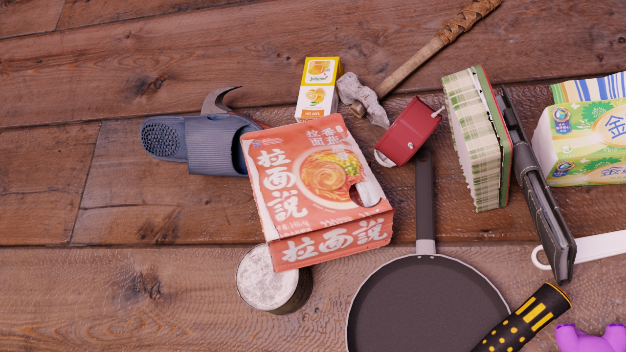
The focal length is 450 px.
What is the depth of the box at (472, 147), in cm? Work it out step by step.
Opposite edges: (458, 71), (504, 206)
Real size ≈ 17.7 cm
Size in the image = √((504 - 458)² + (206 - 71)²) = 143 px
Depth = focal length · real size / size in the image = 450 · 17.7 / 143 = 55.7 cm
